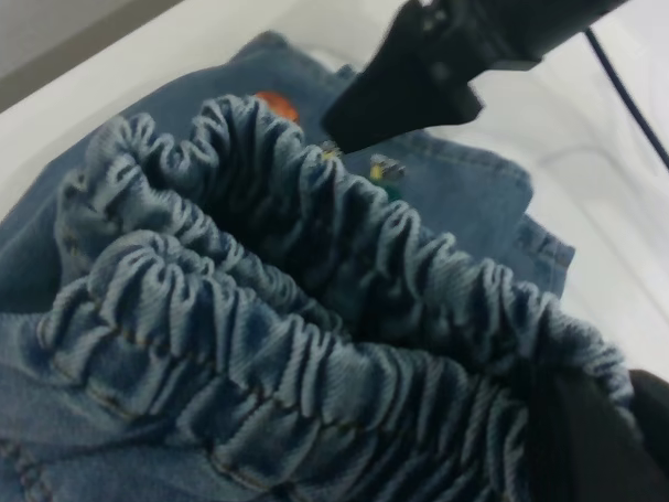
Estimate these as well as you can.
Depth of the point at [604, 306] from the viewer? 39.3 centimeters
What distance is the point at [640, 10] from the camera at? 51.8 centimeters
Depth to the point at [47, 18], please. 38.1 centimeters
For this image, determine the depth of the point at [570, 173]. 42.4 centimeters
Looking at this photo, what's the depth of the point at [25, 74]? 36.5 centimeters
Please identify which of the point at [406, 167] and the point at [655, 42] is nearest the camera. The point at [406, 167]
